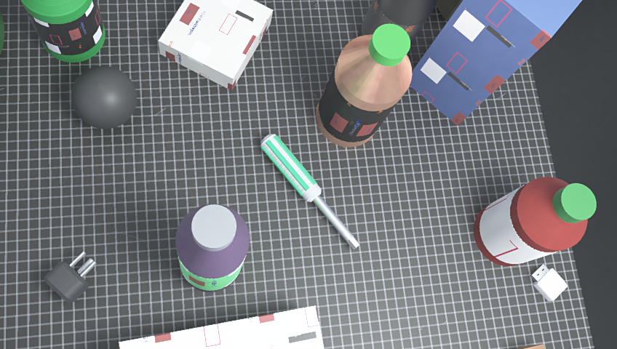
Q1. Find the distance between the ball at [103, 97] and the camera. Answer in mm. Digits only.
A1. 558

Q2. How much distance separates the camera from the screwdriver at [303, 182] in mm? Digits only.
A2. 601

Q3. What's the z-distance of the spot at pixel [481, 95] from the camera in mm? Digits only.
A3. 598

